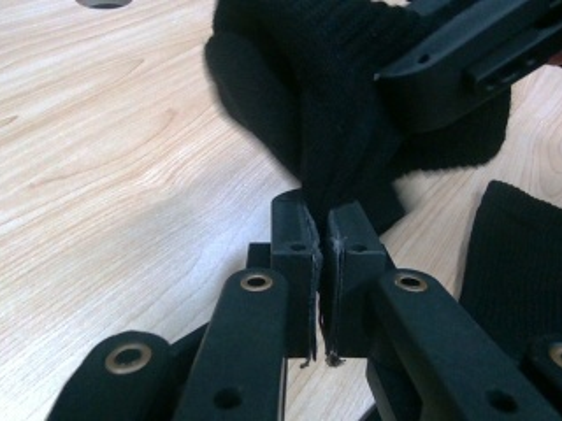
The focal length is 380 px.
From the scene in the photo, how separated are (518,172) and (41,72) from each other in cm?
33.9

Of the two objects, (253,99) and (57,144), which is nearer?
(253,99)

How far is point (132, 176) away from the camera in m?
0.21

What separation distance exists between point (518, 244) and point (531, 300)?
3.4cm

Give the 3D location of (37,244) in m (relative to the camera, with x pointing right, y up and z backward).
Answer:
(-0.117, -0.016, -0.181)

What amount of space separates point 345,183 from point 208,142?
162 millimetres

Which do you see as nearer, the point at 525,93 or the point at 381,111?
the point at 381,111

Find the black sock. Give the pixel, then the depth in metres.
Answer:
(343,132), 0.103 metres

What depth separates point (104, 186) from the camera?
0.683 feet

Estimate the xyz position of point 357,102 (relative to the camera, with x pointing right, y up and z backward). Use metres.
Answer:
(0.020, 0.028, -0.101)

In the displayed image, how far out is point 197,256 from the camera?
0.19 metres

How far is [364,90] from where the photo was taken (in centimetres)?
10.0

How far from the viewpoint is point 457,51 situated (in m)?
0.09

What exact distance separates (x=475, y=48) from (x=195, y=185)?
0.16 m

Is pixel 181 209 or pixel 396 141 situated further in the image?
pixel 181 209

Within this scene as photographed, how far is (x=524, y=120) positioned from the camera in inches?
12.02

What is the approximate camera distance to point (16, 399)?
0.460ft

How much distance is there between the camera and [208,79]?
0.929 feet
